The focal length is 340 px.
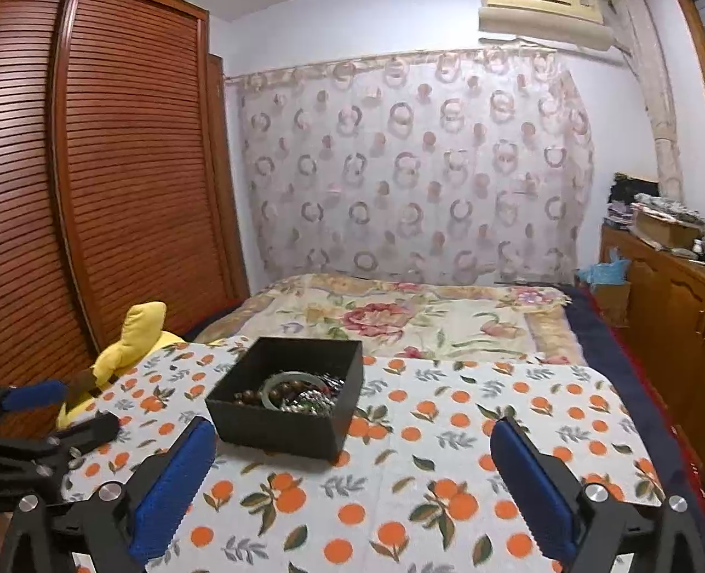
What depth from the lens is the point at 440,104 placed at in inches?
71.91

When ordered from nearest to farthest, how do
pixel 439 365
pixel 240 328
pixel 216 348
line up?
pixel 439 365
pixel 216 348
pixel 240 328

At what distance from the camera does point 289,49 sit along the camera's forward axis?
6.308 ft

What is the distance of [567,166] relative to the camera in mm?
1685

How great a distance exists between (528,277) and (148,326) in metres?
2.087

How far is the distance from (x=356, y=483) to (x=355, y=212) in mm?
2041

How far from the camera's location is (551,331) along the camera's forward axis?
0.996 meters

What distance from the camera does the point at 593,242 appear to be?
1.811m

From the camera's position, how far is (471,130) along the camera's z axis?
5.991 feet

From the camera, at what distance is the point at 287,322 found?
1200 mm

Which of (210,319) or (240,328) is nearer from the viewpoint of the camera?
(240,328)

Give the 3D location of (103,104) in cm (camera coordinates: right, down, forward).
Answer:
(-75.3, -59.0, 71.2)

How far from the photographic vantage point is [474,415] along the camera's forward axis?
0.312 m

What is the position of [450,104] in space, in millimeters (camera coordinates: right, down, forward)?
(589, -1140, 1809)

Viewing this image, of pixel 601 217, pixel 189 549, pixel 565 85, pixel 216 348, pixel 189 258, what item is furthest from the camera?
pixel 601 217

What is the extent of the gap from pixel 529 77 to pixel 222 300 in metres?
2.160

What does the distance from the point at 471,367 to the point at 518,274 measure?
1869 millimetres

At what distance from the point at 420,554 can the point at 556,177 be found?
2.152 metres

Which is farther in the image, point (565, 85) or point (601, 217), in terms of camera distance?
point (601, 217)

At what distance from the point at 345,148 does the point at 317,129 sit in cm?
24.1

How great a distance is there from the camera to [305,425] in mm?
263

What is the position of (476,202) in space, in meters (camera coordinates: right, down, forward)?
(0.765, -0.537, 1.961)

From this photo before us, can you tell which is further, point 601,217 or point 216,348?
point 601,217
